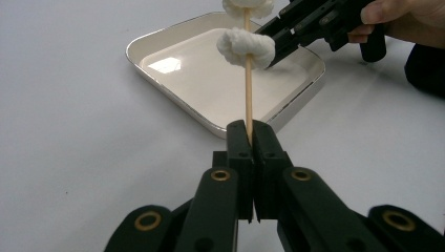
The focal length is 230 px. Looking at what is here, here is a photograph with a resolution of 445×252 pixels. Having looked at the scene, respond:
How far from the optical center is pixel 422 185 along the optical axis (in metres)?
0.165

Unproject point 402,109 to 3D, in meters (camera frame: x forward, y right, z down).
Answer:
(0.220, 0.175, -0.016)

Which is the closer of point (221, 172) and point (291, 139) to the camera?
point (221, 172)

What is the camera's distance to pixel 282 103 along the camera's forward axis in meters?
0.205

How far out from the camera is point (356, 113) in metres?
0.209

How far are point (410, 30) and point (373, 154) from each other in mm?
143

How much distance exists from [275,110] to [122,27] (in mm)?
202

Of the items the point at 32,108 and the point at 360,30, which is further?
the point at 360,30

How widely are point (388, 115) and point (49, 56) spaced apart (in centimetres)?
32.5

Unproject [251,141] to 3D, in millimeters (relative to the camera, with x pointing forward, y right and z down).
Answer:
(97, 12, 6)

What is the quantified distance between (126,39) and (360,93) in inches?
9.97

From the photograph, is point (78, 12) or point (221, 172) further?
point (78, 12)

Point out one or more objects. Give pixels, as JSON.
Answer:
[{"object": "thin wooden skewer", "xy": [248, 89]}]

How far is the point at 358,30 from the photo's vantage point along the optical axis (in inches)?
8.55

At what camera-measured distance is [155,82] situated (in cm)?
18.1

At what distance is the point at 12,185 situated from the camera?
134 millimetres

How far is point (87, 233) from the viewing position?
122mm

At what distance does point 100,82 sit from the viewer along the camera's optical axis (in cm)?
19.9
